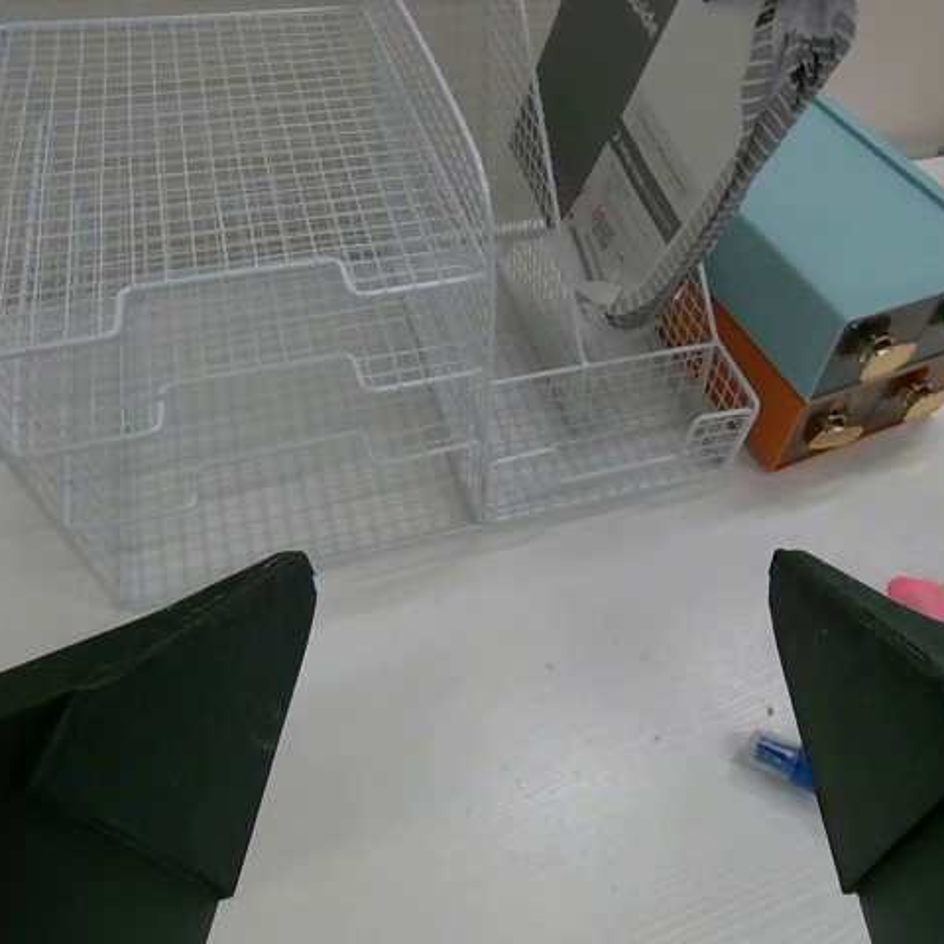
Which side of the gold knob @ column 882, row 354 is its near side to the gripper, right or left, as the camera sees it?
left
Should a centred tool travel towards or away from the right side of the frame to grab the gold knob?
towards
